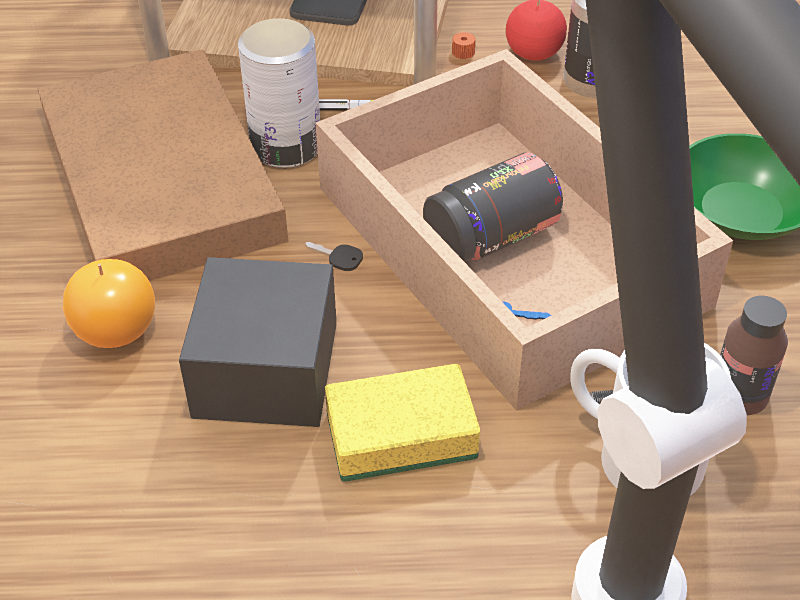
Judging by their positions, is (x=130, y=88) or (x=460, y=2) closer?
(x=130, y=88)

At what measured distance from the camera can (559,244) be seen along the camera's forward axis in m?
1.049

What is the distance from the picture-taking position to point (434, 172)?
111.4 cm

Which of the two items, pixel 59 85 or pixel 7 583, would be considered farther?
pixel 59 85

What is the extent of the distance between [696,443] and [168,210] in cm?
53.8

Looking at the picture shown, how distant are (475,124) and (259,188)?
0.740 feet

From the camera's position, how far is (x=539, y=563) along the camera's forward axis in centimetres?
83.7

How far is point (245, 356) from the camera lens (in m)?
0.876

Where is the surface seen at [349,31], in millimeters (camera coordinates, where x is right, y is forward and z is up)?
(-51, 1247, 273)

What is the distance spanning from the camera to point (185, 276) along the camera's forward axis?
1029 millimetres

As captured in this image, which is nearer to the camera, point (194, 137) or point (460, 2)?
point (194, 137)

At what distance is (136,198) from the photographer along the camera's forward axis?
1.038 m

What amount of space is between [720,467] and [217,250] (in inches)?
17.38

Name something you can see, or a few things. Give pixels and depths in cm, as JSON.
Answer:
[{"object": "bottle", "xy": [756, 350], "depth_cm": 87.6}, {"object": "box", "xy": [161, 166], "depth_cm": 106.6}]

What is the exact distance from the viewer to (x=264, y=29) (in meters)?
1.064

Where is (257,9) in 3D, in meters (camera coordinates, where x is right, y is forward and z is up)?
(-0.148, 1.275, 0.302)

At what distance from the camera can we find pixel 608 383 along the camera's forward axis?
946 mm

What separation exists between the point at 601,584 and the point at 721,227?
14.34 inches
